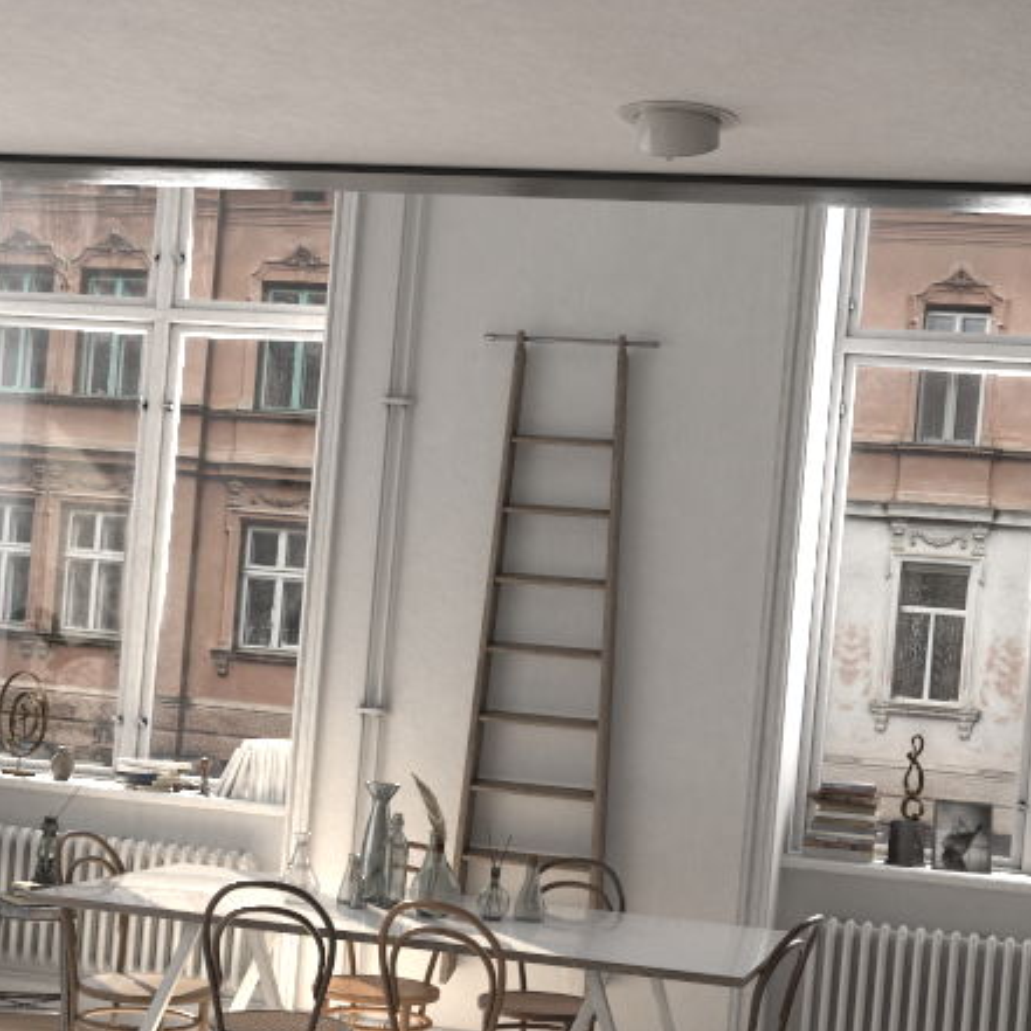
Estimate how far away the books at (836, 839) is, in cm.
771.0
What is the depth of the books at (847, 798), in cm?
772.0
